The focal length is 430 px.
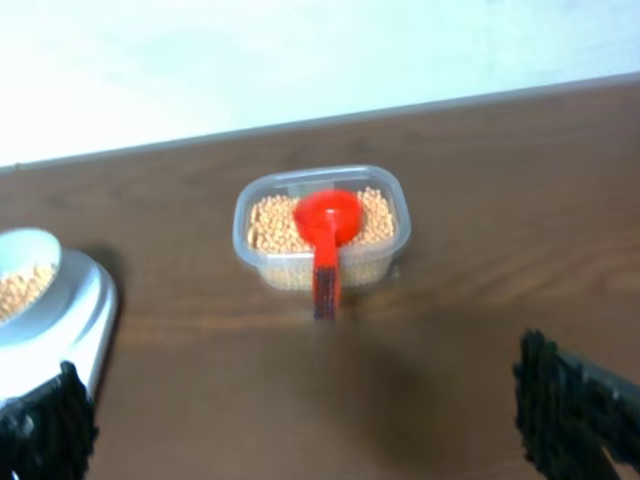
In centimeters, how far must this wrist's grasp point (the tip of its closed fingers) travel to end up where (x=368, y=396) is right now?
27.7

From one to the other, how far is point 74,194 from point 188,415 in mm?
383

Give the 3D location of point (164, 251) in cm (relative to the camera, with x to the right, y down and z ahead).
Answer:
(-17.8, 1.3, 48.3)

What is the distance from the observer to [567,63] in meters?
0.616

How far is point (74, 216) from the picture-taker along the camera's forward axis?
0.538m

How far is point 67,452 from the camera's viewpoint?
0.088 meters

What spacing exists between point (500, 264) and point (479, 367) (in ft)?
0.380

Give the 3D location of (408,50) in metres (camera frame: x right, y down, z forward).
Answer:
(0.116, -0.250, 0.577)

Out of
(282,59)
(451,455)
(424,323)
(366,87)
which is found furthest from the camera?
(366,87)

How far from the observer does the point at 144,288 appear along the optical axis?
1.462 ft

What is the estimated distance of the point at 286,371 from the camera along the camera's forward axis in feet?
1.219

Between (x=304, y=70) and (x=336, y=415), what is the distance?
1.438 feet

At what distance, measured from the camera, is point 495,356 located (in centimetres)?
36.7

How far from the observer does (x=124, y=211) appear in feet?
1.758

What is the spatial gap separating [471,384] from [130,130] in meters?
0.552

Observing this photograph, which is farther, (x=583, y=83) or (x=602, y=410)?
(x=583, y=83)

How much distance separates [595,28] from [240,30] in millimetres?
460

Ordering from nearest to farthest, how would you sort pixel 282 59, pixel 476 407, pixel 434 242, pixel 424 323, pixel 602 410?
pixel 602 410 → pixel 476 407 → pixel 424 323 → pixel 434 242 → pixel 282 59

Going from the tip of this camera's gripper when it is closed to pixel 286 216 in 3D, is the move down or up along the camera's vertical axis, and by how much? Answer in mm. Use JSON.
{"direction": "up", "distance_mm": 58}

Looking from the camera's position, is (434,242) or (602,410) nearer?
(602,410)

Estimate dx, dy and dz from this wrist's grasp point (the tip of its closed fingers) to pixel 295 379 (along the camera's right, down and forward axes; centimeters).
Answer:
(-1.4, 8.4, 27.1)

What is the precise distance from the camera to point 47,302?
1.162 ft

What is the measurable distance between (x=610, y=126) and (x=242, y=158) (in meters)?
0.474

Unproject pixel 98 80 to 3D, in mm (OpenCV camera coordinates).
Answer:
(-300, -215, 559)

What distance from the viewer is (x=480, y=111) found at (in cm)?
61.7

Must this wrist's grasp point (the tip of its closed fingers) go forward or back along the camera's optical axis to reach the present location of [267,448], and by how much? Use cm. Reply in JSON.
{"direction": "forward", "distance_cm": 23.4}

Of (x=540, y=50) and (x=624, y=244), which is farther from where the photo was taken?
(x=540, y=50)
